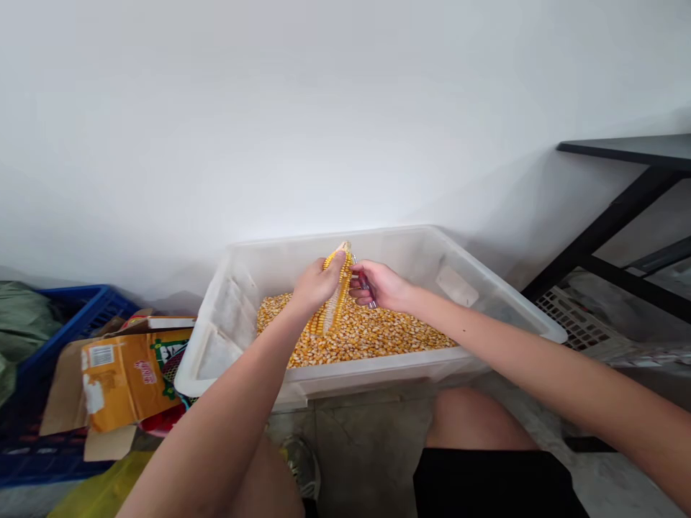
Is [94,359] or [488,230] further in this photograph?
[488,230]

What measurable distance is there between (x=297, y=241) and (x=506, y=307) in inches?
16.95

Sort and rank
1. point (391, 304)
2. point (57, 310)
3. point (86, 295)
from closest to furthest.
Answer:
point (391, 304) → point (57, 310) → point (86, 295)

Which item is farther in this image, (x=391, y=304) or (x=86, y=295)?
(x=86, y=295)

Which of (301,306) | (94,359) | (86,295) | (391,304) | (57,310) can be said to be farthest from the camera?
(86,295)

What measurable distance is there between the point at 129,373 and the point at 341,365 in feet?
1.51

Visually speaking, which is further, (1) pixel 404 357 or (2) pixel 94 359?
(2) pixel 94 359

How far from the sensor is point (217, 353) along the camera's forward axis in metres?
0.33

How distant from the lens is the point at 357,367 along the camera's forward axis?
278 millimetres

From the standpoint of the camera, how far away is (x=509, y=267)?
824 millimetres

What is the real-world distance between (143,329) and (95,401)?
0.537 feet

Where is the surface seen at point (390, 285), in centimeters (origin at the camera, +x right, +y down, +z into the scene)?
(6.1, 5.0, 32.5)

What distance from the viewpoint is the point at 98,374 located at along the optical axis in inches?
14.95

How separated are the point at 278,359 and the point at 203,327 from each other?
0.494ft

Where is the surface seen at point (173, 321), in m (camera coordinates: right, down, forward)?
(-0.403, 0.196, 0.498)

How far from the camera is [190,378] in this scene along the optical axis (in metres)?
0.26

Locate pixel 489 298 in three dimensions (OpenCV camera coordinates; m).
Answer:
(0.249, 0.093, 0.424)

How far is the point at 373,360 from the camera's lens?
284mm

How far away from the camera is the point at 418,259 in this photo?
2.028 feet

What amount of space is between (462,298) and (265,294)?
514 millimetres

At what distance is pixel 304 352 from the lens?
0.49 meters

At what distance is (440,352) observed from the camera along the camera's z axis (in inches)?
11.73

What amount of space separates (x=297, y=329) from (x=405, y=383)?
33.1 cm
